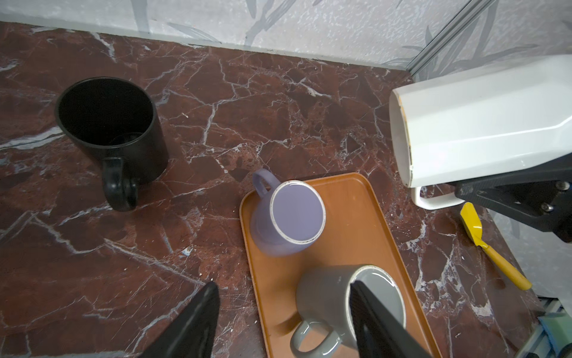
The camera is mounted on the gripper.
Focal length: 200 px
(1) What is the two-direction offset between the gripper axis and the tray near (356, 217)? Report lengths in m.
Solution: right by 0.138 m, down by 0.142 m
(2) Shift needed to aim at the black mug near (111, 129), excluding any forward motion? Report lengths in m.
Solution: left by 0.224 m, up by 0.024 m
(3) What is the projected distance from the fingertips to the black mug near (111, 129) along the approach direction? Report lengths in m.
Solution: 0.202 m
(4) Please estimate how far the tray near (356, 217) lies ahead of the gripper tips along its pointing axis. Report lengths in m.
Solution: 0.243 m
